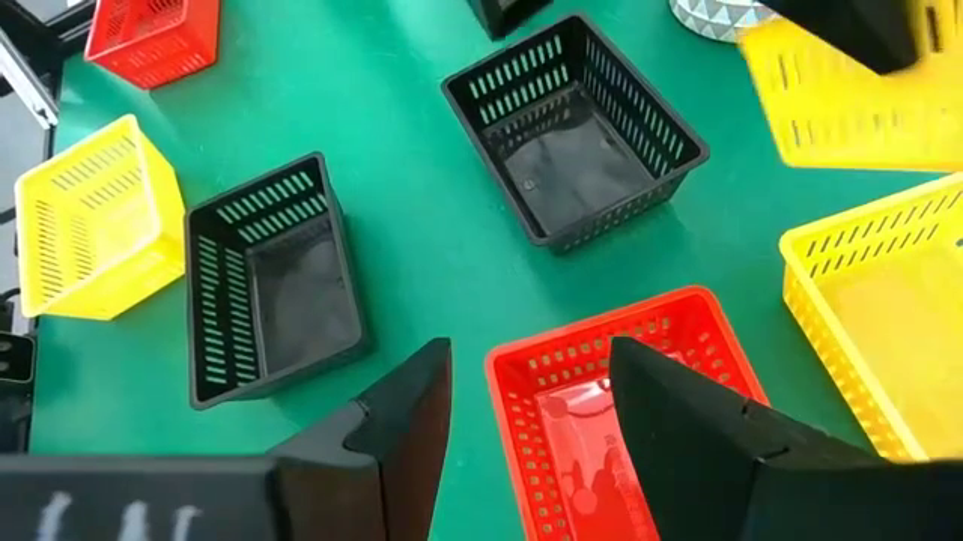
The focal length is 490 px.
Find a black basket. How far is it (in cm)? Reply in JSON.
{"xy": [590, 149], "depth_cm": 34.6}
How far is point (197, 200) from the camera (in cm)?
43.2
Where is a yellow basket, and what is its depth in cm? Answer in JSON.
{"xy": [98, 197], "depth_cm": 44.6}
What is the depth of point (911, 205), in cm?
22.7
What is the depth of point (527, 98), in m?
0.361
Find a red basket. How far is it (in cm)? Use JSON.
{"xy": [152, 42], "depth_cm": 47.7}
